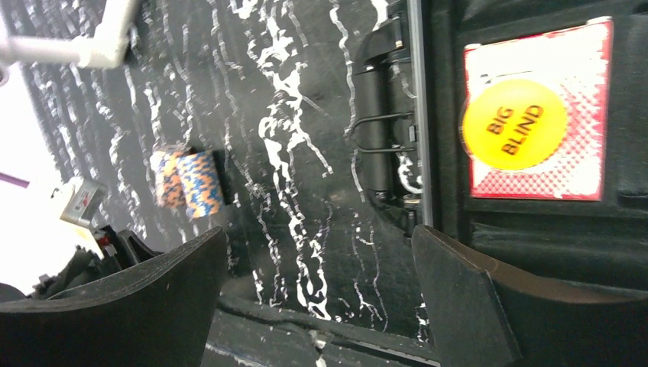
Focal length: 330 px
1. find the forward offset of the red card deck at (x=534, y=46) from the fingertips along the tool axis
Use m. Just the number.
0.086
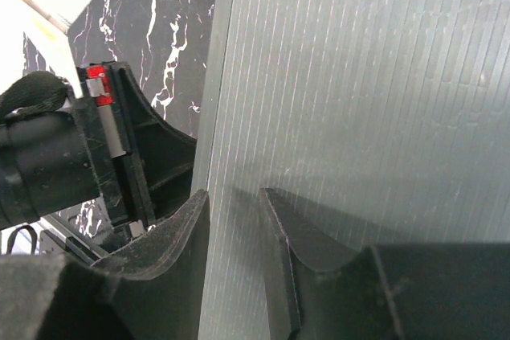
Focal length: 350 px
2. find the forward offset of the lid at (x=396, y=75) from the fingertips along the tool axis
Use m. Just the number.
0.011
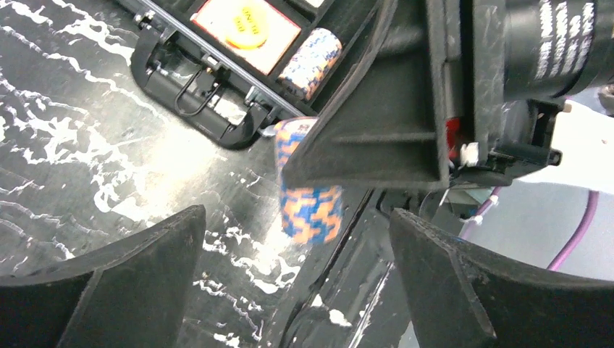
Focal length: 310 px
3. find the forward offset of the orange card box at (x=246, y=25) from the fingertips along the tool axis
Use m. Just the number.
0.226
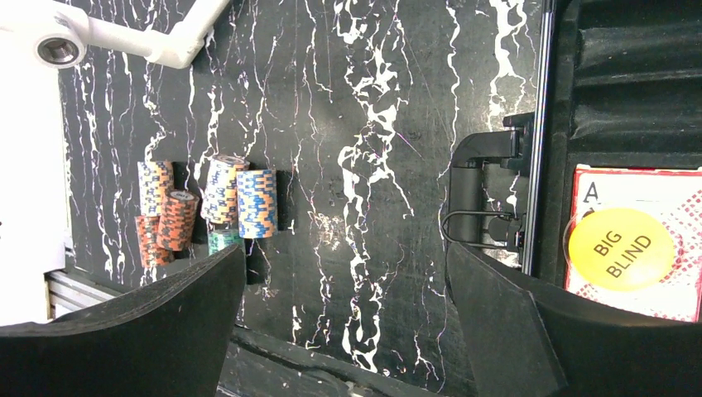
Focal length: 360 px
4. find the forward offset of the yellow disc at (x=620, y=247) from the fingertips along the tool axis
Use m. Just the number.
0.027
